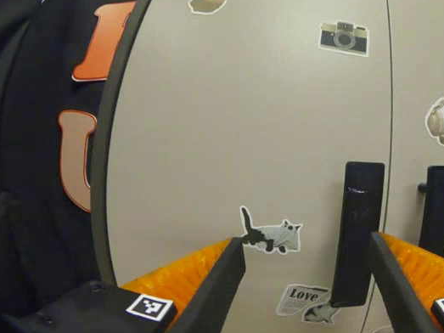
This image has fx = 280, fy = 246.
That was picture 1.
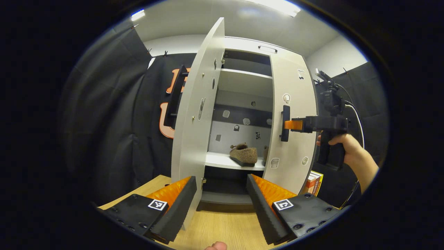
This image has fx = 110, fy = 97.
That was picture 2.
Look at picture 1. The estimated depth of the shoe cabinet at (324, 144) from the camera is 9 inches.
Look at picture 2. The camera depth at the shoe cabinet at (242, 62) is 21 inches.
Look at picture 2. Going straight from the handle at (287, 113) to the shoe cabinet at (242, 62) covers 17 inches.
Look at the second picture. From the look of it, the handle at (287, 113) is 15 inches from the camera.
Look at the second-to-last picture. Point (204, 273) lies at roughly 5 inches from the camera.
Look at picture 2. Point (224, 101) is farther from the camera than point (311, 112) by 13 inches.
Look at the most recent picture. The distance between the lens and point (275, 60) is 17 inches.
